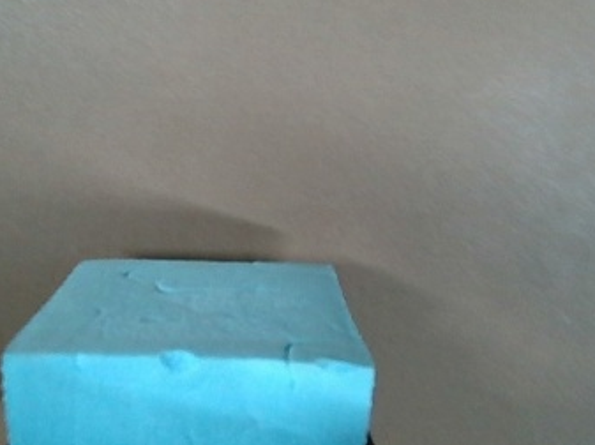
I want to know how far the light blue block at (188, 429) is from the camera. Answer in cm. around 11.3 centimetres
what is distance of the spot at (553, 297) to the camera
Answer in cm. around 20.0 centimetres
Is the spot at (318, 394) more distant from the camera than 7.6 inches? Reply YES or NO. NO
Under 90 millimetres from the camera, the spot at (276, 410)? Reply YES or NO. NO
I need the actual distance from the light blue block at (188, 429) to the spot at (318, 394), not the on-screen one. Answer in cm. around 2.2 centimetres
